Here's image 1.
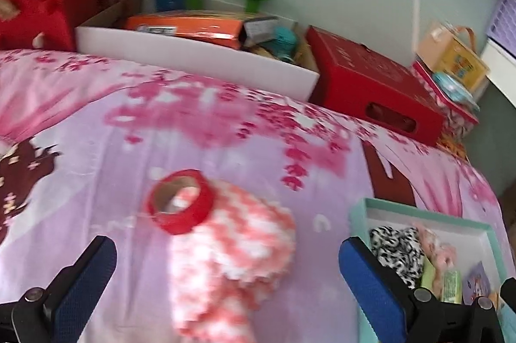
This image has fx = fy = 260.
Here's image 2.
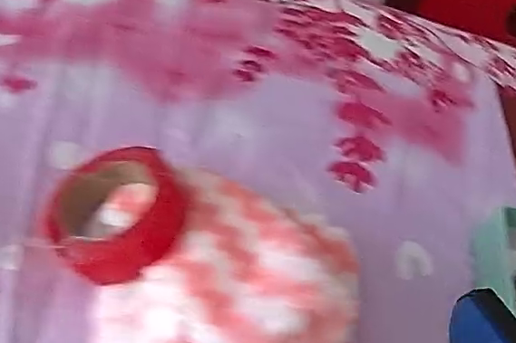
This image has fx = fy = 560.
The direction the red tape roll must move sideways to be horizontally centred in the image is right.
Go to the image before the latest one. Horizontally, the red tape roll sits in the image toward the left.
